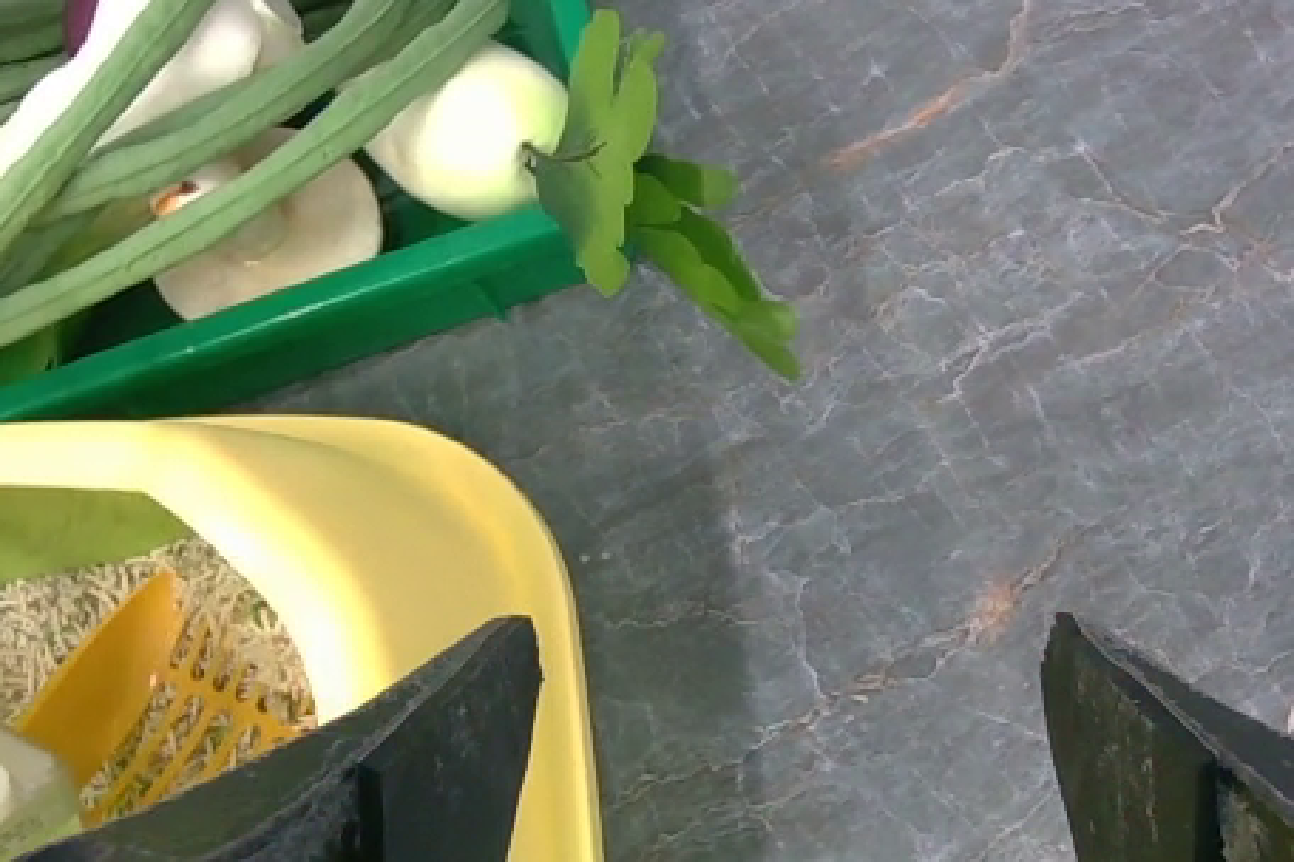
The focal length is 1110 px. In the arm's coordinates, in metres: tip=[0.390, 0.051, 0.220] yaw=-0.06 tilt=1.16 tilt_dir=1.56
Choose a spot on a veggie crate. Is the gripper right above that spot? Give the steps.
Veggie crate: pixel (140, 361)
Going straight down, the gripper lands at: (870, 750)
Gap right in the image ≈ -0.214 m
Gap up in the image ≈ 0.115 m
Image right, in the arm's axes = (cos(yaw), sin(yaw)) = (cos(-0.06), sin(-0.06)) = (0.998, -0.060)
Image up, in the arm's axes = (-sin(yaw), cos(yaw)) = (0.060, 0.998)
Move = gap right * image right + gap up * image up = -0.214 * (0.998, -0.060) + 0.115 * (0.060, 0.998) = (-0.207, 0.128) m
New position = tip + move = (0.390, 0.051) + (-0.207, 0.128) = (0.183, 0.179) m
Distance to move = sqrt((-0.207)^2 + 0.128^2) = 0.243 m
Lined up (within 0.02 m)? 0.243 >= 0.02, so no
